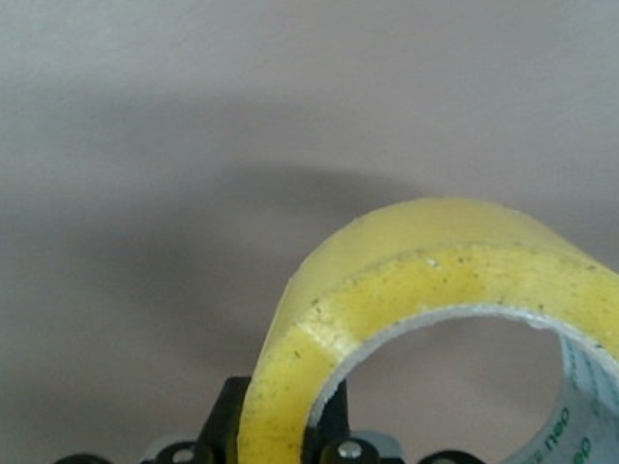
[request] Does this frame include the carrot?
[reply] no
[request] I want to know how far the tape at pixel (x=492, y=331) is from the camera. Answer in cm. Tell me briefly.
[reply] 28.6 centimeters from the camera.
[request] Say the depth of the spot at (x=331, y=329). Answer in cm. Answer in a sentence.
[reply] That's 12.2 centimeters.
